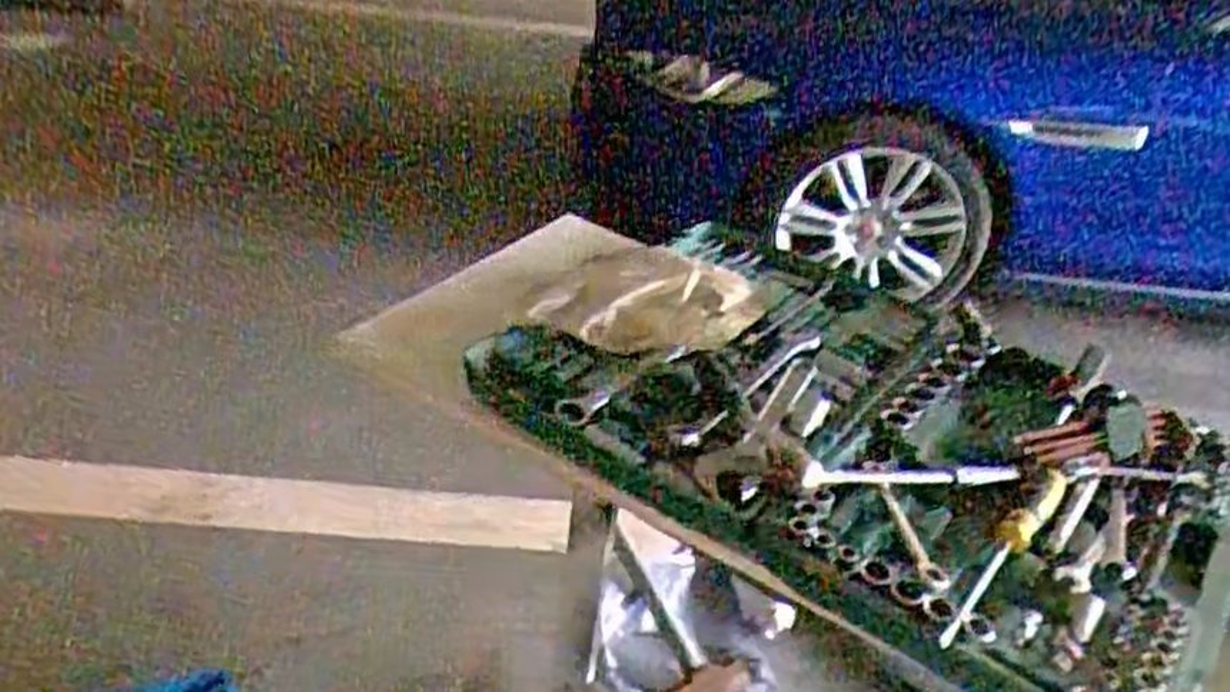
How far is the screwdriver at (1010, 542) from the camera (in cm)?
78.5
